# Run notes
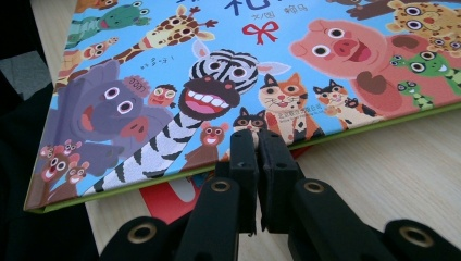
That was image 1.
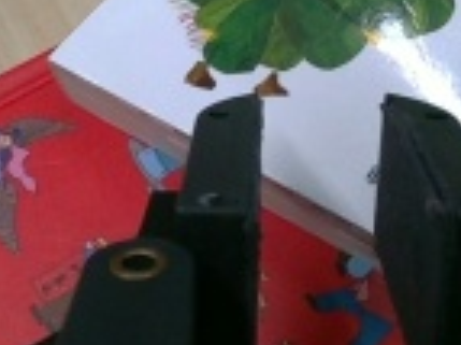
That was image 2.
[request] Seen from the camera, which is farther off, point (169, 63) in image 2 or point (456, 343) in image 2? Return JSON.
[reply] {"answer": "point (169, 63) in image 2"}
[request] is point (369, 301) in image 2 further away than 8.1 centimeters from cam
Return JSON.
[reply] {"answer": true}
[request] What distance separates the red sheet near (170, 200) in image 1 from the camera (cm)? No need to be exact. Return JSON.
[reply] {"answer_cm": 13}
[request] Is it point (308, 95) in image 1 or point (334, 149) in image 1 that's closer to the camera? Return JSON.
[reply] {"answer": "point (308, 95) in image 1"}
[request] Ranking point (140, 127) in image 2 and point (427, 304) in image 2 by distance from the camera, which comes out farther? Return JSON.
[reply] {"answer": "point (140, 127) in image 2"}
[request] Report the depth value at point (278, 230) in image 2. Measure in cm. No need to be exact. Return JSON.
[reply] {"answer_cm": 14}
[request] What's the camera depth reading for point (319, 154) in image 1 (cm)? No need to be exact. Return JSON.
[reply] {"answer_cm": 14}
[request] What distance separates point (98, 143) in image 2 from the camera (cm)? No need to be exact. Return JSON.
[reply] {"answer_cm": 15}
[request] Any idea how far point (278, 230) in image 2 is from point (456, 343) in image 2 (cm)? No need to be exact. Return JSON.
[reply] {"answer_cm": 6}
